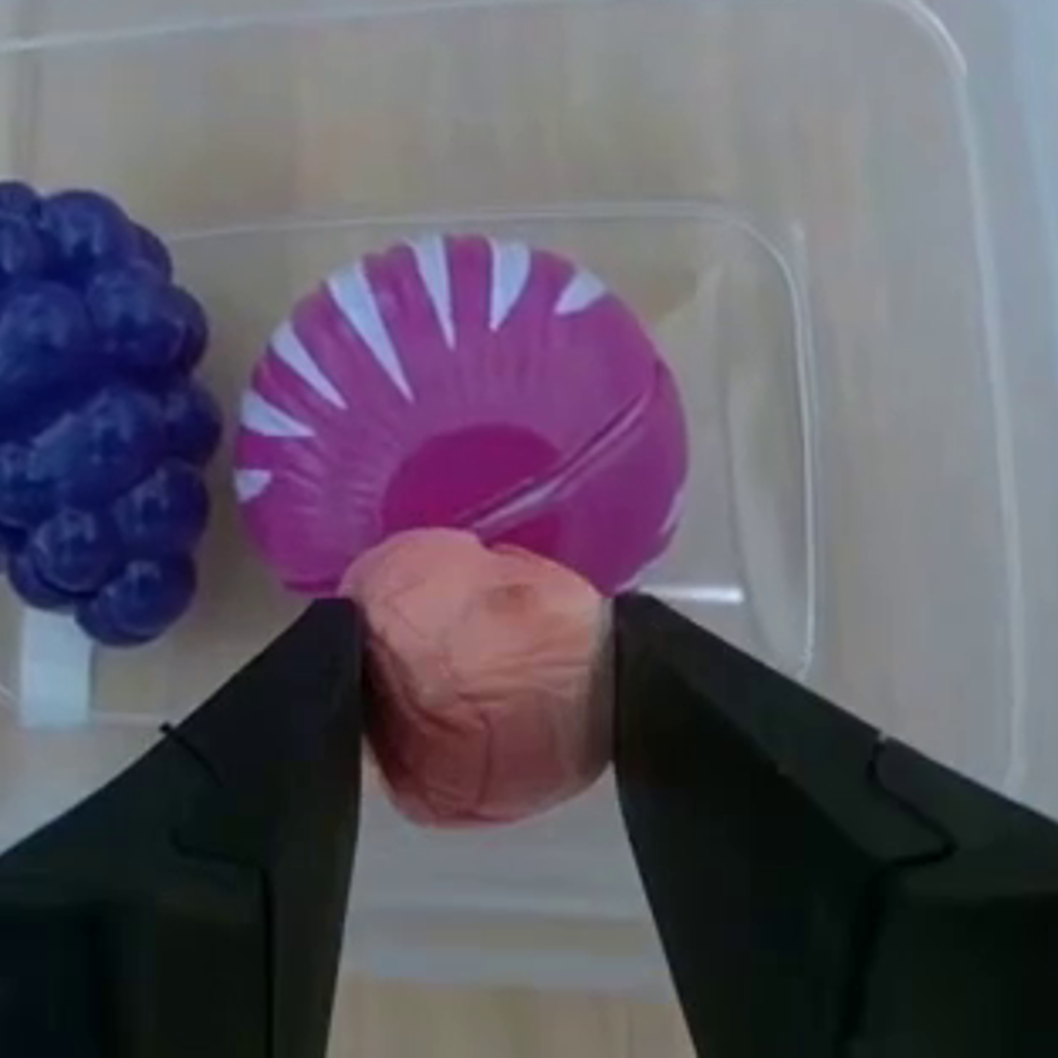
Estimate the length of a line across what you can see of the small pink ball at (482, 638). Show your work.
True size ≈ 2.7 cm
Edges: (464, 532), (513, 819)
Apparent size = sqrt((513 - 464)^2 + (819 - 532)^2) = 291 px
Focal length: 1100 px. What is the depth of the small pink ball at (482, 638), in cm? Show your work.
Depth = focal length * true size / apparent size = 1100 * 2.7 / 291 = 10.2 cm
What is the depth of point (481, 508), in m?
0.119
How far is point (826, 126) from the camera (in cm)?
16.8
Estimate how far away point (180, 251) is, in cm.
18.4
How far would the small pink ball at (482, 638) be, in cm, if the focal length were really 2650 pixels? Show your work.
Depth = focal length * true size / apparent size = 2650 * 2.7 / 291 = 24.6 cm
